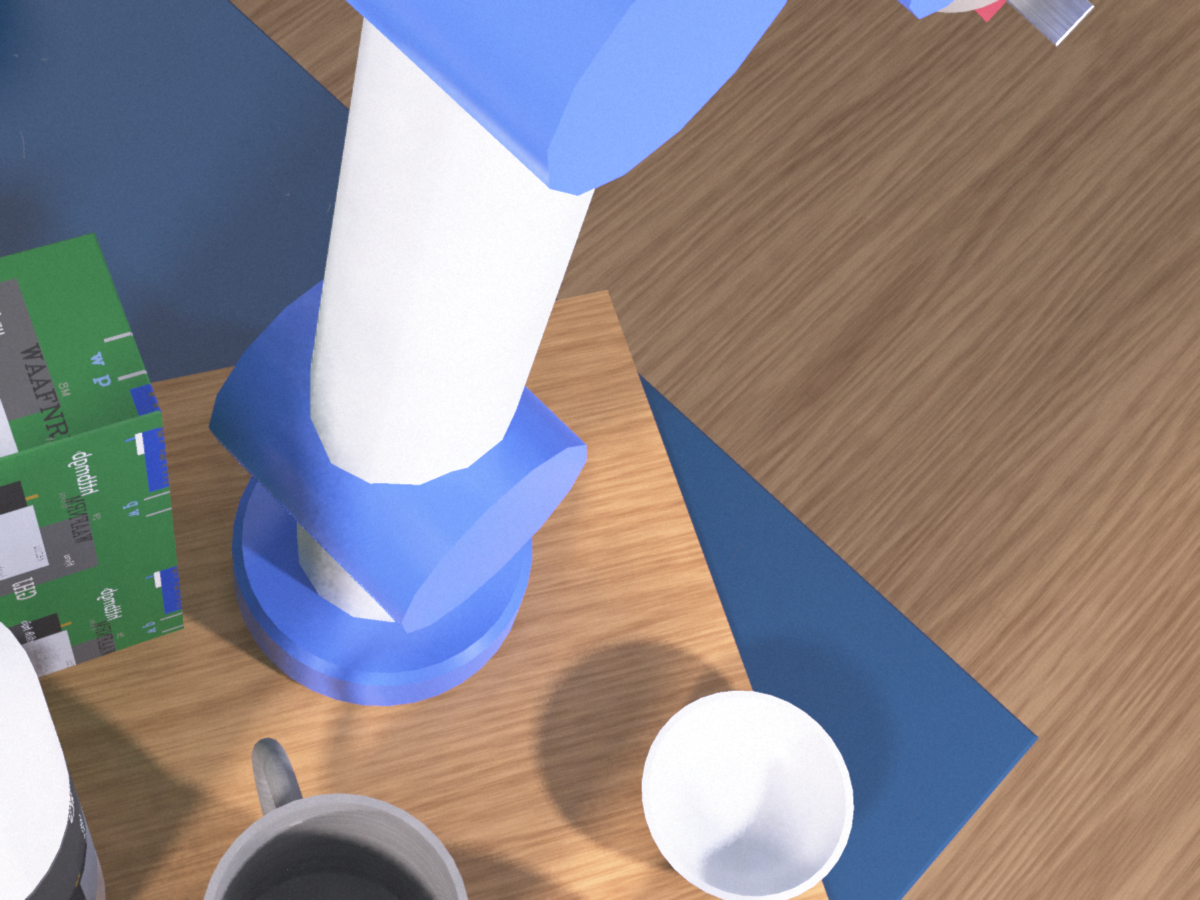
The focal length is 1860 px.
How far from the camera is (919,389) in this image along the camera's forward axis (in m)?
1.710

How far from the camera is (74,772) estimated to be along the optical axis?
0.740m

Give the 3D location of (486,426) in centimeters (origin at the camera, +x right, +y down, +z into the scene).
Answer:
(-3.7, -0.8, 61.4)

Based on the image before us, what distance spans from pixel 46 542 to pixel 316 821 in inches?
5.33

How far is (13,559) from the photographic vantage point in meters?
0.643

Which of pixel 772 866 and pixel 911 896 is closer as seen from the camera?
pixel 772 866

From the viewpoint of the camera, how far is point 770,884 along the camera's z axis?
0.753m

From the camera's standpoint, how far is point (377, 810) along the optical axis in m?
0.642

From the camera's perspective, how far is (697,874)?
2.455 feet

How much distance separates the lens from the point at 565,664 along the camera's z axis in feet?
2.601

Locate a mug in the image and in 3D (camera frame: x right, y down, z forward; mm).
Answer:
(330,846), at (-101, 148, 696)

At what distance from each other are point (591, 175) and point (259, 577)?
0.347 meters

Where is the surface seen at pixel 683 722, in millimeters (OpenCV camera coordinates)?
(34, 112, 767)

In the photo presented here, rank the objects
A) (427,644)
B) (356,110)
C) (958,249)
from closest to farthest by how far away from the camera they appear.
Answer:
(356,110)
(427,644)
(958,249)

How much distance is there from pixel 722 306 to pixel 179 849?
1.058 metres

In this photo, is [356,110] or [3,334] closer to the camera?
[356,110]

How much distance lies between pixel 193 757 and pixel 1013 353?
115.6cm

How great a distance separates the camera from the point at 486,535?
2.155ft
